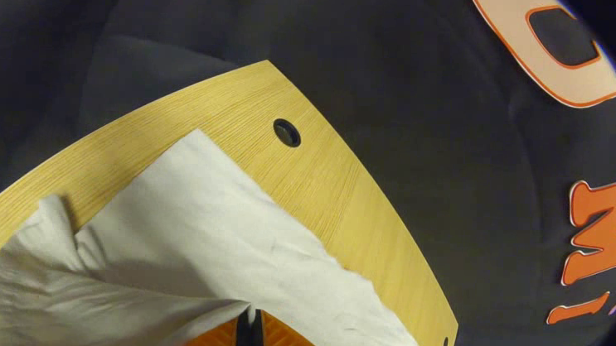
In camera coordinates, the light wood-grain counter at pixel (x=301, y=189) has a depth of 0.380 m.
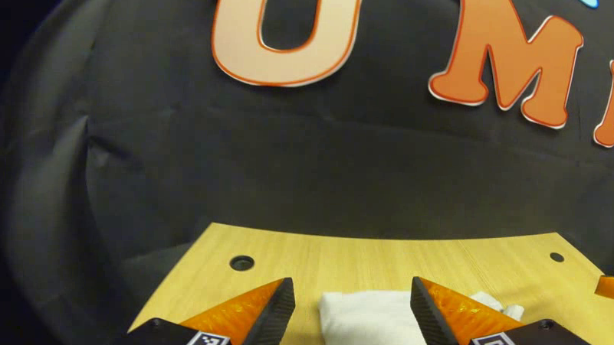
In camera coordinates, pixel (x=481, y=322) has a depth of 0.078 m.
